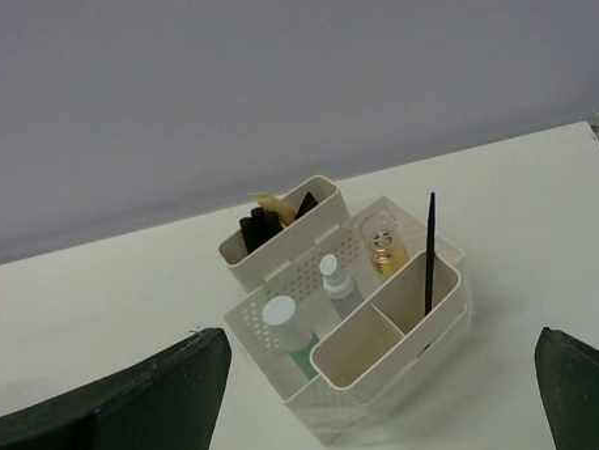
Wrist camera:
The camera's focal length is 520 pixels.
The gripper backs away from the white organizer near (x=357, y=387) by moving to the right.
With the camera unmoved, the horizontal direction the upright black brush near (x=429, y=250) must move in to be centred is left.
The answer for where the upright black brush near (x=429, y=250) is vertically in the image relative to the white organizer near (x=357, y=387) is up.
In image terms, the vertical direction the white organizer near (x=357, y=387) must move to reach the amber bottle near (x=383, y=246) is up.
